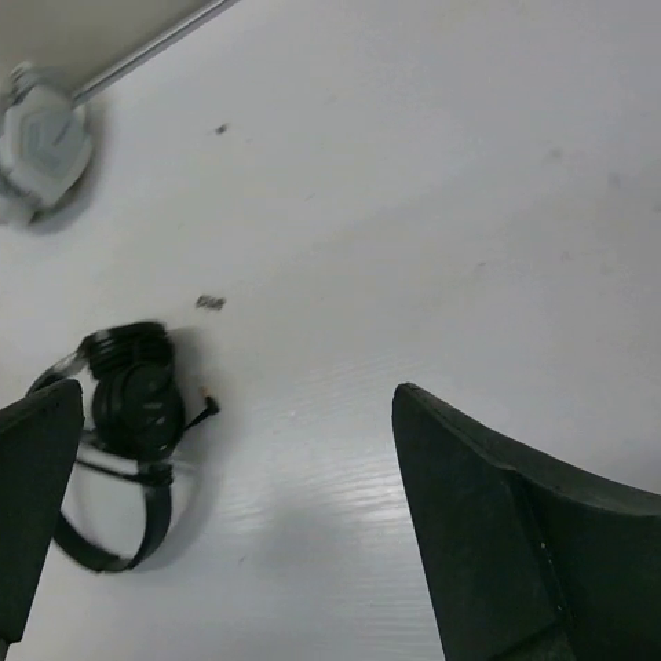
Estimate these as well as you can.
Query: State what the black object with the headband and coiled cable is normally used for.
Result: Listening to audio.
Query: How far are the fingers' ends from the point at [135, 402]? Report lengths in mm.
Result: Approx. 237 millimetres.
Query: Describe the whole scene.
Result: A pair of black headphones with a bundled cable lies on a white, slightly marked surface. A pale grey and white object sits near the upper left corner, by a metallic-looking edge. Two dark gripper fingers reach in from the lower left and lower right.
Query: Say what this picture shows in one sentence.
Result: A robot gripper's view of a scuffed white surface with black headphones on the left and a whitish object in the upper left corner.
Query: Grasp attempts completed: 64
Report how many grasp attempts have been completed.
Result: 64 grasp attempts
